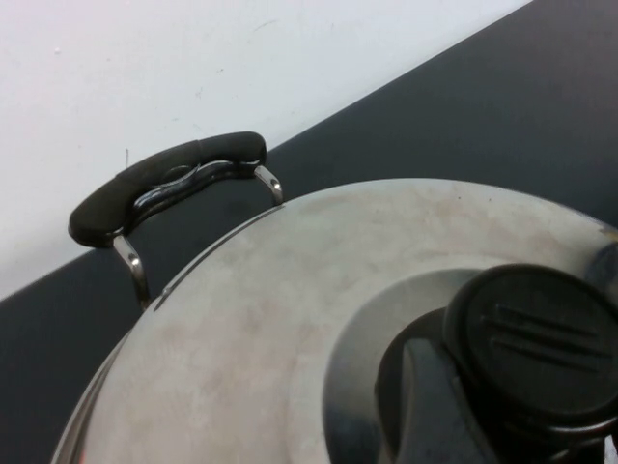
(1) Is it the case that the spot at (x=243, y=207) is closer to the camera than the spot at (x=499, y=127)? (yes/no)
Solution: Yes
(2) The spot at (x=225, y=153) is it farther from camera than the spot at (x=61, y=270)? (yes/no)
Solution: No
(3) Tell me the distance between the camera and the spot at (x=481, y=127). Say it as you would aloud.
Solution: Fifty-two centimetres
(4) Checking: how far is the spot at (x=603, y=110) from my camera right now? Say it as you would aloud.
Solution: Fifty-four centimetres
(5) what is distance of the spot at (x=578, y=116) to the camera
Say it as you would aloud.
Solution: Fifty-four centimetres
(6) Tell me the distance between the spot at (x=603, y=110) and the spot at (x=225, y=153). Say it as you would aloud.
Solution: Forty-seven centimetres
